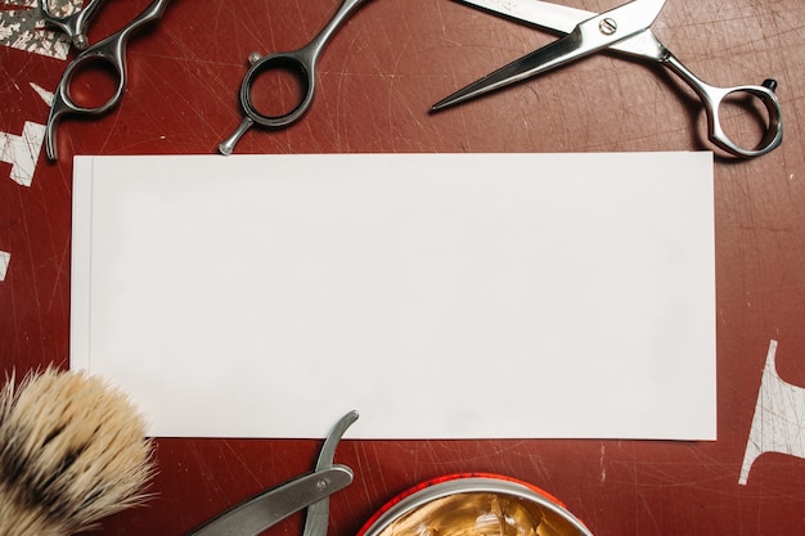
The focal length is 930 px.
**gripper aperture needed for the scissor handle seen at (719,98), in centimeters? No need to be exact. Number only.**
3

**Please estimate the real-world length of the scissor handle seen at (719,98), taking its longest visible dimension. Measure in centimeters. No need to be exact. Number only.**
5

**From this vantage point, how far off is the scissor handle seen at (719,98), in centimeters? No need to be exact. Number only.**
34

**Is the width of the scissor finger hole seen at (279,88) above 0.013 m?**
yes

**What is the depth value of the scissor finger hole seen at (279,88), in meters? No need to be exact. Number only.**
0.35

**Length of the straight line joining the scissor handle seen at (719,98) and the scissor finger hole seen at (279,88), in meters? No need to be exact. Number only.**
0.16

